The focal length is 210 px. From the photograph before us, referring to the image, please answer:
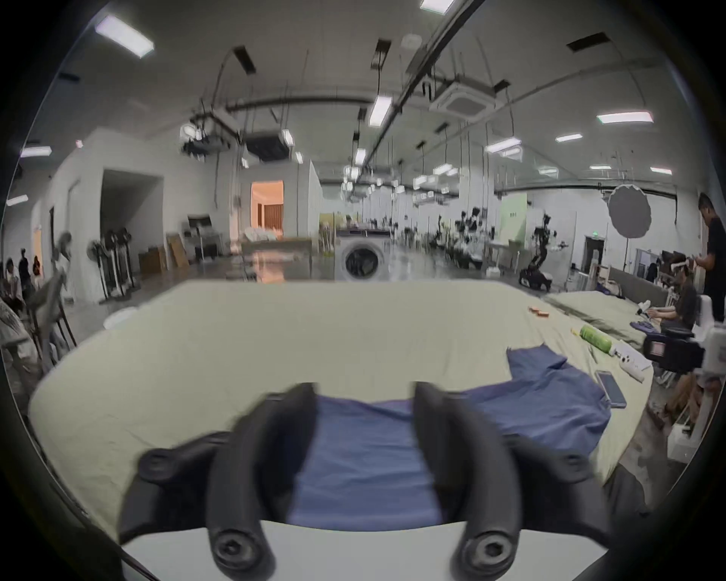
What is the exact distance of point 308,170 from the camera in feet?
20.128

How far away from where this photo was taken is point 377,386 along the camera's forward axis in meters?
0.391

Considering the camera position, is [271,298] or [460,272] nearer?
[271,298]

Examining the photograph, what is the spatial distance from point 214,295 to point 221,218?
6.298 metres

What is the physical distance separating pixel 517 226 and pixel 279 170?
7219mm

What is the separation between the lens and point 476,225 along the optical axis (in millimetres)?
4605

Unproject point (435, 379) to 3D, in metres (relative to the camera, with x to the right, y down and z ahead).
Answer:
(0.149, 0.186, 0.411)

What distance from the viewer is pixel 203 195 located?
4.844 meters

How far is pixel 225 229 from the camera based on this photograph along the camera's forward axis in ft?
18.089

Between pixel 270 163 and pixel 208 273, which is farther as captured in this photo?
pixel 270 163

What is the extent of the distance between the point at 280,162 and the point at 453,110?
543.8cm

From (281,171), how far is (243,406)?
7.419 metres

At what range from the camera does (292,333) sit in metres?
0.570

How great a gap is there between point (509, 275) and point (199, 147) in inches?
350.22

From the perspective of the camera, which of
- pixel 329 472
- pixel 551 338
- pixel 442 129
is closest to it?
pixel 329 472

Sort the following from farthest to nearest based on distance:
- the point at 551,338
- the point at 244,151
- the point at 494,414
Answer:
the point at 244,151 → the point at 551,338 → the point at 494,414

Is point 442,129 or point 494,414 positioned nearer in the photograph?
point 494,414

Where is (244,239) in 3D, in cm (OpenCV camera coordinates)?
(-122.4, -52.7, 195.3)

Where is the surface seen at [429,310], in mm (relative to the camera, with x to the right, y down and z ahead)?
(244, 74, 775)

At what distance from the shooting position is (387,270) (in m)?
2.351

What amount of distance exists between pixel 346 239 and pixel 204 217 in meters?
5.201

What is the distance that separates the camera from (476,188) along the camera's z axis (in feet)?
20.599

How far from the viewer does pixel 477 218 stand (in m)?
4.616
